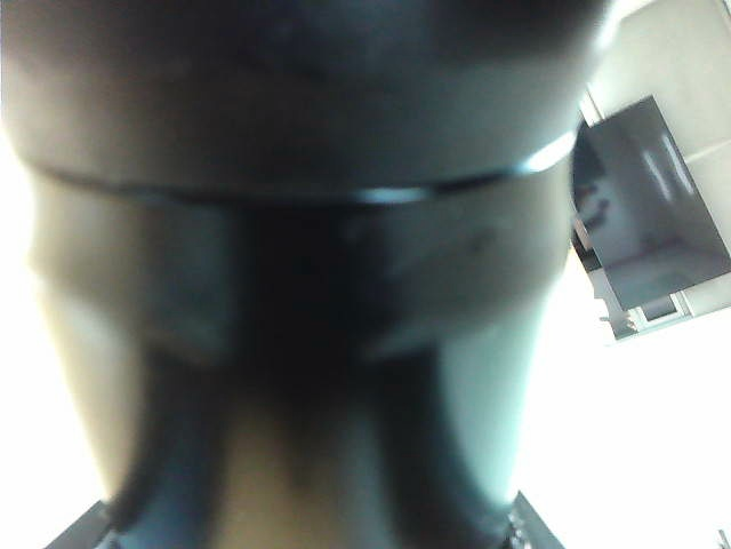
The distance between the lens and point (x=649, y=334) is 16.5 ft.
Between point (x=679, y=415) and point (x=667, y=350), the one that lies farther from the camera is point (x=667, y=350).
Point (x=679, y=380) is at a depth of 13.6 ft.
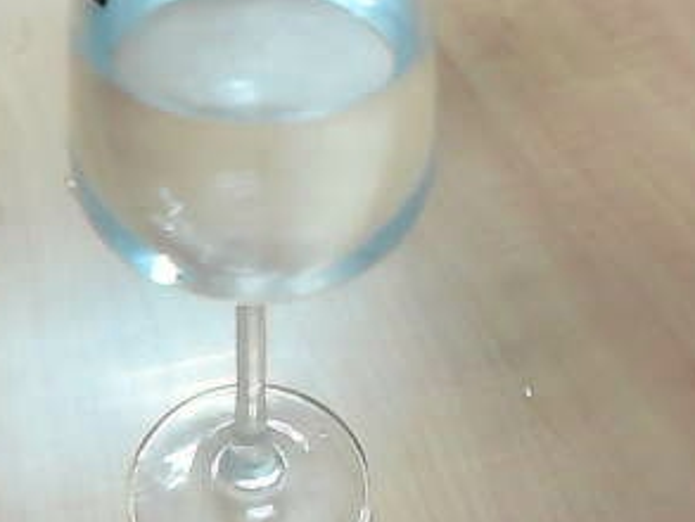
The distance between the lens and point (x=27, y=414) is 1.1 ft.
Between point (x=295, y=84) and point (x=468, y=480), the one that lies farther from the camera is point (x=468, y=480).
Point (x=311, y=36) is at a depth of 0.6 ft.
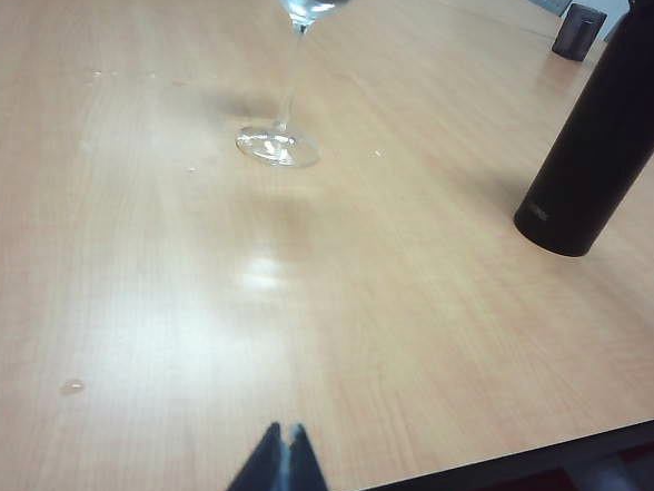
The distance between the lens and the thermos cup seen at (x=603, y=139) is 1.2 ft.
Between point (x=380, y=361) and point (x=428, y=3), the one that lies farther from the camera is point (x=428, y=3).
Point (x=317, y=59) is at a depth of 2.2 ft.
